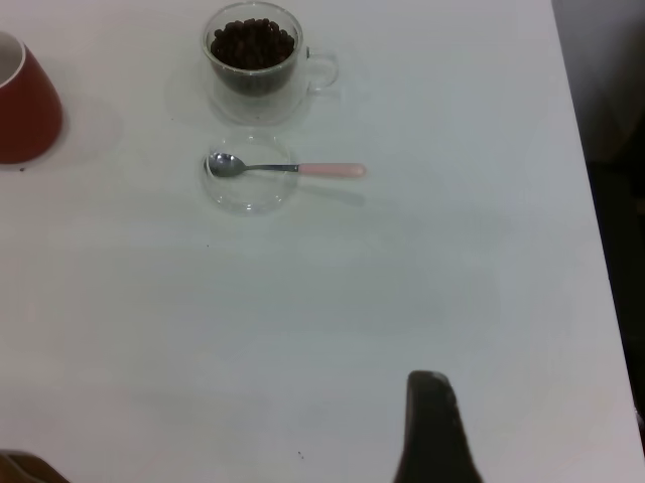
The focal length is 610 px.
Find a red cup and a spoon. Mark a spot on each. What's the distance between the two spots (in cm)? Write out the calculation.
Red cup: at (30, 101), depth: about 51.0 cm
Spoon: at (223, 165), depth: about 54.7 cm
Gap across the image: about 15.9 cm
Depth gap = 54.7 - 51.0 = 3.7 cm
Straight-line distance = sqrt(gap across the image^2 + depth gap^2) = sqrt(15.9^2 + 3.7^2) = 16.3 cm
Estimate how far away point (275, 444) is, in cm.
43.8
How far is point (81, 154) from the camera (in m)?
0.548
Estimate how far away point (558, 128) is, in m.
0.581
